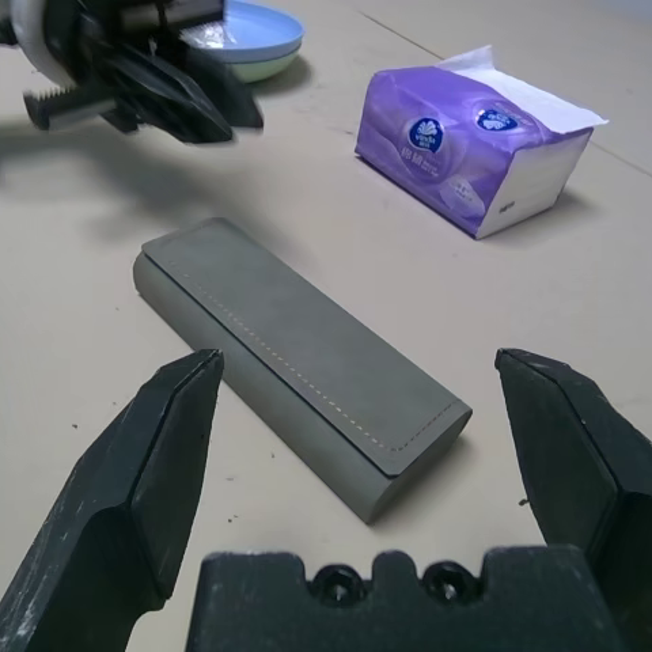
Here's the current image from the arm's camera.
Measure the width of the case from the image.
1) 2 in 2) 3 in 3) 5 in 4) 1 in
1
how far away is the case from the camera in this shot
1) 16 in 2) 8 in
2
